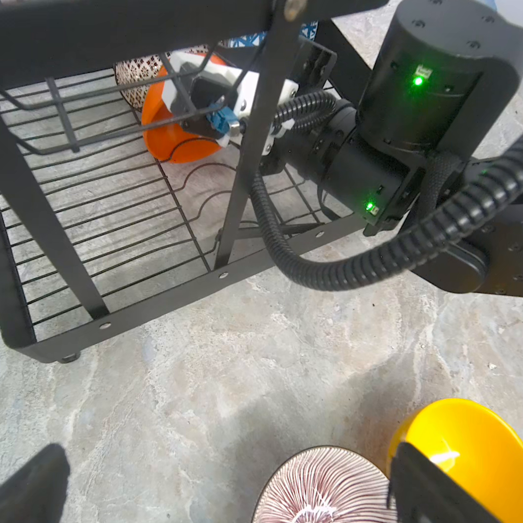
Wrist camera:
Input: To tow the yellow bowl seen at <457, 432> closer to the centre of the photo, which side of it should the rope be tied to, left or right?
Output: left
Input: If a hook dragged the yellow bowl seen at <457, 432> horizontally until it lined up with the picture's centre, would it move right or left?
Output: left
